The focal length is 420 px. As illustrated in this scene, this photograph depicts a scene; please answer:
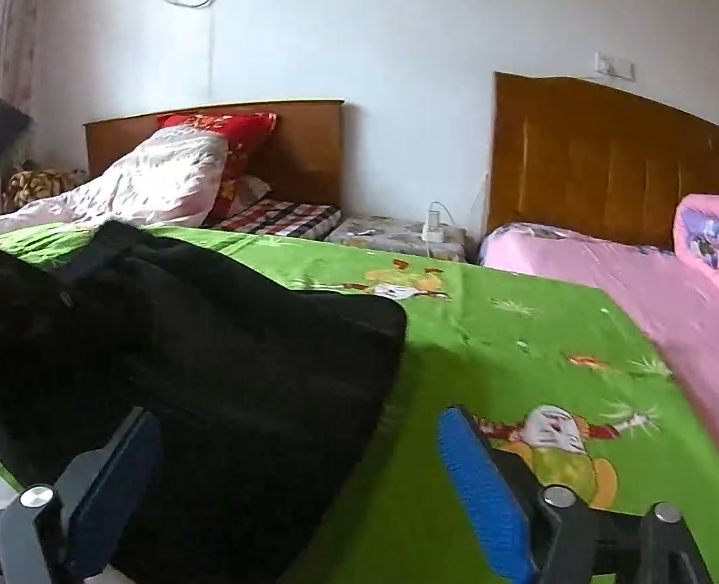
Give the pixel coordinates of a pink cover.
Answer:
(702, 331)

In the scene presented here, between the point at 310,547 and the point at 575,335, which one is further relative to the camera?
the point at 575,335

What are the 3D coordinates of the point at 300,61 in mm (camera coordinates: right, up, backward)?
(-233, 1032, -1634)

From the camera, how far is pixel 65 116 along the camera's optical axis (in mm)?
1924

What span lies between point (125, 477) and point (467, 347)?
355 millimetres

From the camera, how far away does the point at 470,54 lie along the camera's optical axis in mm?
1481

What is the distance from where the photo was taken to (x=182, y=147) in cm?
146.1

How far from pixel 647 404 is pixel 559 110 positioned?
1450mm

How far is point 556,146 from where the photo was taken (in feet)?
4.633

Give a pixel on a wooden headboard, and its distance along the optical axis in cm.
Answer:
(298,142), 173.9 cm

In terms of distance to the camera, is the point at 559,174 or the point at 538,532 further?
the point at 559,174

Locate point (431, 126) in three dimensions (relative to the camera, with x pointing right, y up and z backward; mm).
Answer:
(318, 693, -1632)

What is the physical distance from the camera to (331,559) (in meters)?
0.168

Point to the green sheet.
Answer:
(466, 398)

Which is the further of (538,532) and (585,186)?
(585,186)

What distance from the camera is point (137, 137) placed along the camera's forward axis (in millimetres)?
1866

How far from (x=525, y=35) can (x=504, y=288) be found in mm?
1444

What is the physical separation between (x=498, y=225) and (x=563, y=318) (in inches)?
44.88

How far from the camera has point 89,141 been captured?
76.74 inches

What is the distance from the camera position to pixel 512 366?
365 mm
